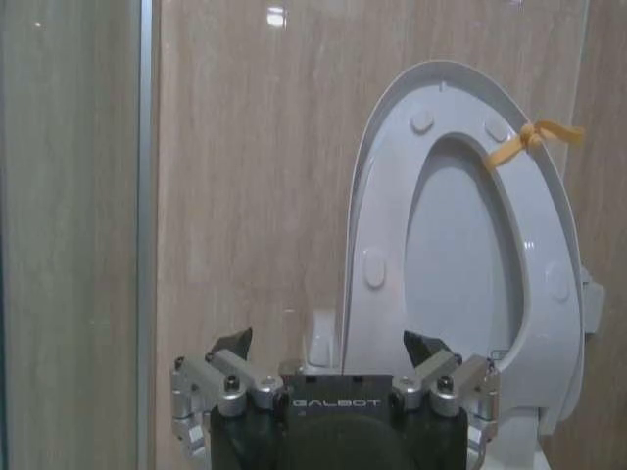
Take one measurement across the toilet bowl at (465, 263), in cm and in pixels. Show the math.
Real size ≈ 35.9 cm
Edges: (347, 249), (579, 278)
Apparent size = √((579 − 347)² + (278 − 249)²) = 234 px
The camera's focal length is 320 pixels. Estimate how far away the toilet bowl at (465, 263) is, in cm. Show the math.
Depth = focal length × real size ÷ apparent size = 320 × 35.9 ÷ 234 = 49.1 cm
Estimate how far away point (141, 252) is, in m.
0.720
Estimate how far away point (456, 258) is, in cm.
52.2
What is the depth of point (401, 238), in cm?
45.9
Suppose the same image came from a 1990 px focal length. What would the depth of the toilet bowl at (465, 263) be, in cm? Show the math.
Depth = focal length × real size ÷ apparent size = 1990 × 35.9 ÷ 234 = 305.3 cm
